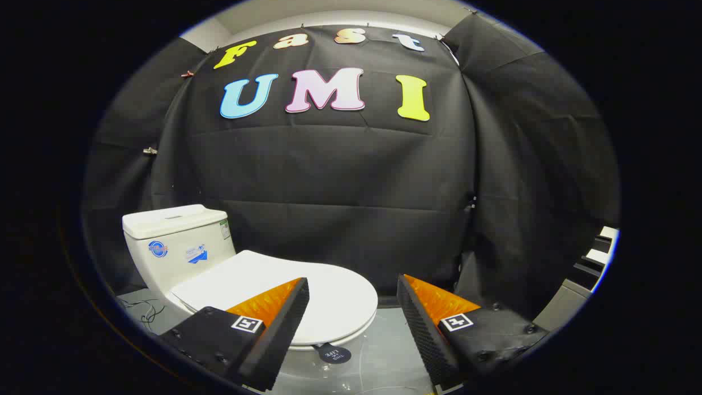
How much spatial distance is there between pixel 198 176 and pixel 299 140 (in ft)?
1.96

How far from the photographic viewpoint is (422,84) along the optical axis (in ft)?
2.45

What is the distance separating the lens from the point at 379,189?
2.551 ft

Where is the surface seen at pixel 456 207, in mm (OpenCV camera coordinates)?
(508, 54, 792)

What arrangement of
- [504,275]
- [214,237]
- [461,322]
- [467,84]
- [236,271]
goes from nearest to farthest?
[461,322] < [236,271] < [214,237] < [504,275] < [467,84]

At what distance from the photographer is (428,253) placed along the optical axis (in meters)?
0.80

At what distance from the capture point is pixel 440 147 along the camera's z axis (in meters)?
0.77

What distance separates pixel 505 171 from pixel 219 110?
1454 mm

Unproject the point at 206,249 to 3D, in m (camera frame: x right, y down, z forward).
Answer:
(-0.360, 0.143, 0.341)

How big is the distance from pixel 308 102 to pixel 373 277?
38.92 inches

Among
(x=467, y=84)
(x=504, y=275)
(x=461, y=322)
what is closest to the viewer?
(x=461, y=322)

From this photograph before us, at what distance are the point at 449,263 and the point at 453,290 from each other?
0.20 m

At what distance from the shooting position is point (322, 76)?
732mm

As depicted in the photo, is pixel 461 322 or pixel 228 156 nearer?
pixel 461 322

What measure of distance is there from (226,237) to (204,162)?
61.0cm

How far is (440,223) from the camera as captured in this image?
31.29 inches

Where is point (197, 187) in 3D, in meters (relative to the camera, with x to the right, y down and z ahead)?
(-0.809, -0.072, 0.727)

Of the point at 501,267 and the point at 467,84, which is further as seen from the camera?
the point at 467,84

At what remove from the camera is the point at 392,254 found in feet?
2.60

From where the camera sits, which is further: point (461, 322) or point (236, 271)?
point (236, 271)

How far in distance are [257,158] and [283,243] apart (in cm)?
44.9

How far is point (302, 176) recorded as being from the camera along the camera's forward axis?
76.0cm

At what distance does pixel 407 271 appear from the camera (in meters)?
0.80
